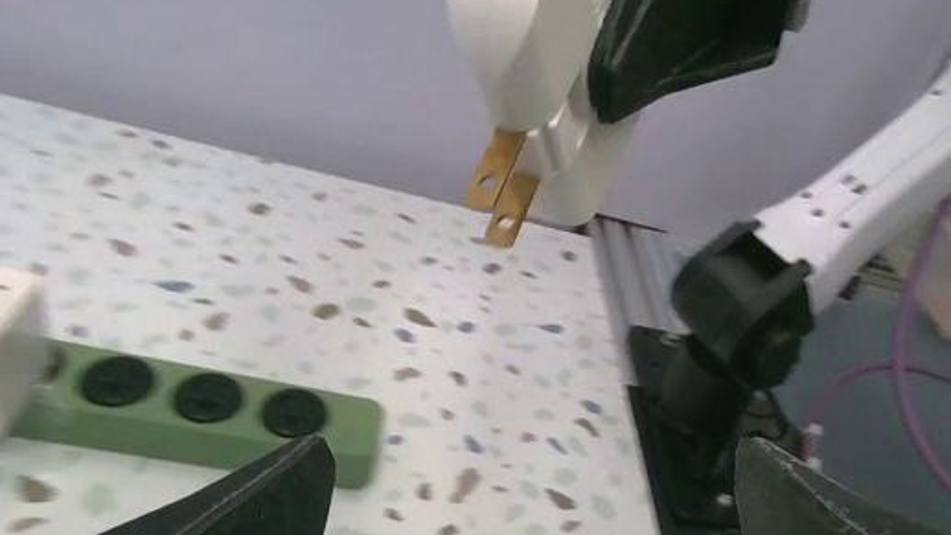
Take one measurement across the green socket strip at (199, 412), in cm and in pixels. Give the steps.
Physical size ≈ 5.0 cm
Endpoints: (192, 464), (206, 372)
Size in the image = sqrt((206 - 192)^2 + (464 - 372)^2) = 93 px
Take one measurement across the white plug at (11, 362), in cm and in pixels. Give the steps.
Physical size ≈ 7.2 cm
Endpoints: (11, 271), (11, 427)
Size in the image = 427 - 271 = 156 px
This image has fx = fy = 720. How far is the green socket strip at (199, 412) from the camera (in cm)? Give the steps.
Distance from the camera = focal length * physical size / size in the image = 720 * 5.0 / 93 = 38.7 cm
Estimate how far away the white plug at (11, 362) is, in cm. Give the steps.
Distance from the camera = focal length * physical size / size in the image = 720 * 7.2 / 156 = 33.2 cm
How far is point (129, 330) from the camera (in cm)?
43.9
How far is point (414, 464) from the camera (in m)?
0.43
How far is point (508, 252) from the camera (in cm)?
65.5
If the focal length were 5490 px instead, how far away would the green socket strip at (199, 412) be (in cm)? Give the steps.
Distance from the camera = focal length * physical size / size in the image = 5490 * 5.0 / 93 = 295.2 cm
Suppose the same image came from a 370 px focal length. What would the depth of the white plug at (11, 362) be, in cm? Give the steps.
Distance from the camera = focal length * physical size / size in the image = 370 * 7.2 / 156 = 17.1 cm
